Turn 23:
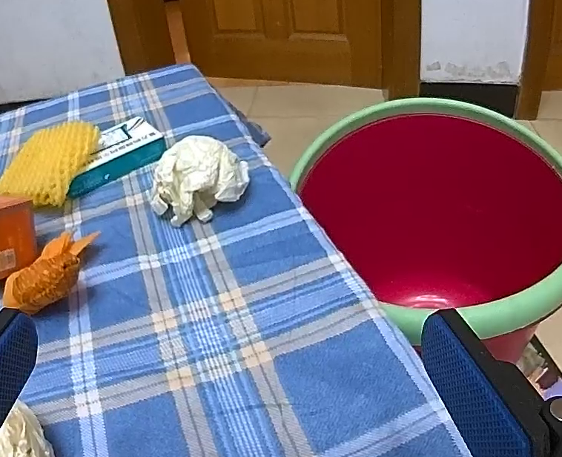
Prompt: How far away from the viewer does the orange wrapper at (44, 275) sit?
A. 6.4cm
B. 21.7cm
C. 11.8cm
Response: B

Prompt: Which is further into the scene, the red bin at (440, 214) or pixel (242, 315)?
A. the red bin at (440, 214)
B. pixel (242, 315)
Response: A

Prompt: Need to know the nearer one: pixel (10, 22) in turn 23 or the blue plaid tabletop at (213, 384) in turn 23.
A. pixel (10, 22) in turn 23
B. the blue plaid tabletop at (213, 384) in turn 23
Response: B

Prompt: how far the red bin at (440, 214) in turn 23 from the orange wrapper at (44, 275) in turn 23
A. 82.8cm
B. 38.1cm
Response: B

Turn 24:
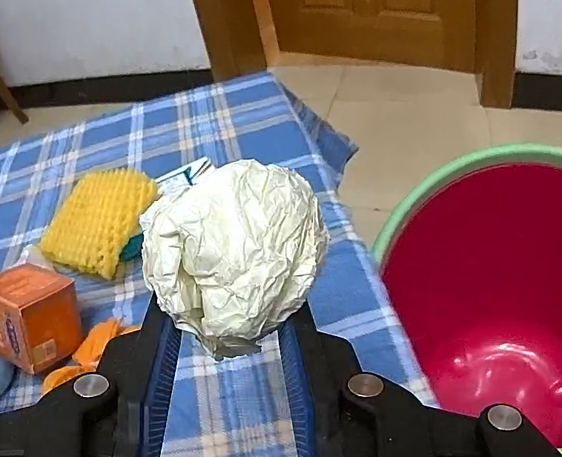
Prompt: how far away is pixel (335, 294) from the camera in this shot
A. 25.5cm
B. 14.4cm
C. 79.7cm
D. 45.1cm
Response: A

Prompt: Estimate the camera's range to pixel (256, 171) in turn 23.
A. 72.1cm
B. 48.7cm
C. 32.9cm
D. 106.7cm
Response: C

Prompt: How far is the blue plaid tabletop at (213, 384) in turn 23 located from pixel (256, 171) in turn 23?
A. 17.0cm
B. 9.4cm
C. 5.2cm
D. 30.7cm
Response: A

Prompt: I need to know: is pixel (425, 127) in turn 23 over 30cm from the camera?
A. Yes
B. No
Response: A

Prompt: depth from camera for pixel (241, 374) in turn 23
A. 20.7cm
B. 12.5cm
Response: A

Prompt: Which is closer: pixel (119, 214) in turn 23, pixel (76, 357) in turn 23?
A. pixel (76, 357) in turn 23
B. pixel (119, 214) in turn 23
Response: A

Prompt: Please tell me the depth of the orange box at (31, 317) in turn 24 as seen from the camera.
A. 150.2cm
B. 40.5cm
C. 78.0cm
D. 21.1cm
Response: D

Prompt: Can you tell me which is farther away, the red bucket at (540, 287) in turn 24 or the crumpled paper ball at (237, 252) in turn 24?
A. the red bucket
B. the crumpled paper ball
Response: A

